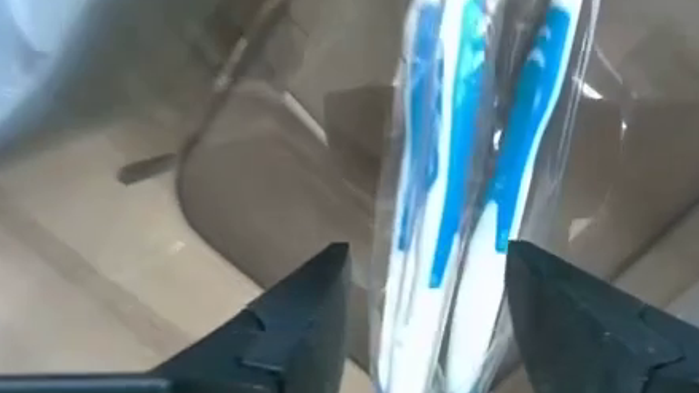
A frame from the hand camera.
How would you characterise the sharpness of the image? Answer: Somewhat blurry overall.
Does the wrapped blue toothbrush at [476, 201] lie beyond 60 millimetres of the camera? Write 1 for yes and 0 for no. Answer: 1
Find the distance between the spot at [21, 13] and the camera. Answer: 161 millimetres
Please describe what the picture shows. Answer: The picture shows blue and white toothbrush-like items in clear plastic wrapping between two dark gripper fingers, above a blurred brown and beige background.
Give me the depth of the spot at [652, 112]. Answer: 121 millimetres
Does the spot at [201, 159] or the spot at [572, 293] sit farther from the camera? Answer: The spot at [201, 159]
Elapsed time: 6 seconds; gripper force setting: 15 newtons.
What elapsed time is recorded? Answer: The recorded elapsed time is 6 seconds.
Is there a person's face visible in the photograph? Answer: No, there is no person's face visible in the photograph.
